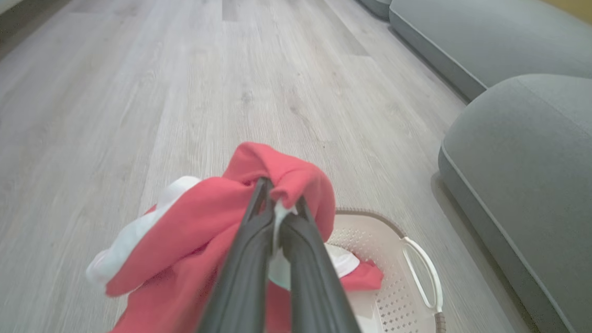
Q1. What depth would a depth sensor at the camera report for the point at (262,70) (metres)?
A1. 1.043 metres

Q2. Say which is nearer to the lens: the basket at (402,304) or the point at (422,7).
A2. The basket at (402,304)

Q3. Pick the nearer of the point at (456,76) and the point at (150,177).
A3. The point at (150,177)

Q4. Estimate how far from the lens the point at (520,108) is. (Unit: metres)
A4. 0.502 metres

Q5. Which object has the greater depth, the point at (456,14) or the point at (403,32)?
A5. The point at (403,32)

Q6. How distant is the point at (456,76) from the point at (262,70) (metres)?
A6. 0.865 metres

